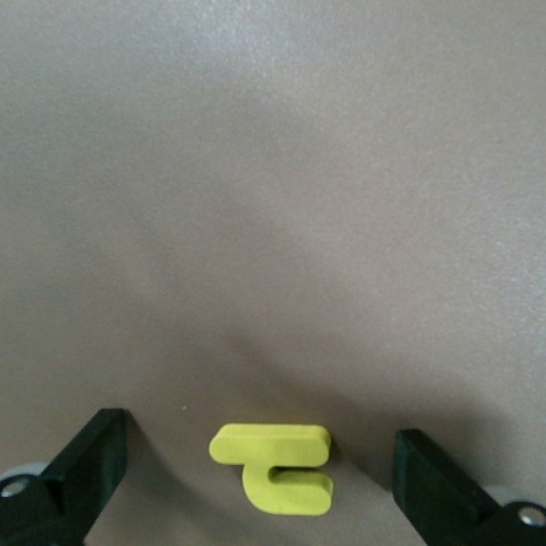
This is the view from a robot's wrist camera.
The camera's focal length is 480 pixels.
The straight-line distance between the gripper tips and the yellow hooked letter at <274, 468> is 3 cm.
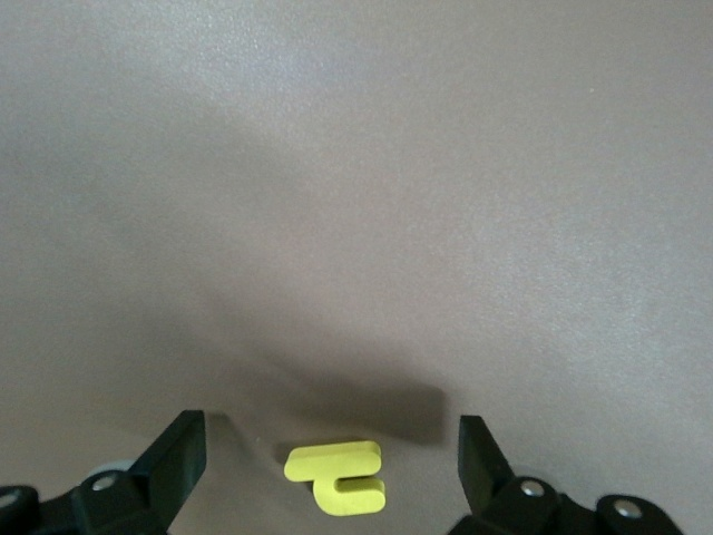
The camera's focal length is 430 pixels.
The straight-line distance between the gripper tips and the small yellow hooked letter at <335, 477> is 2 cm.
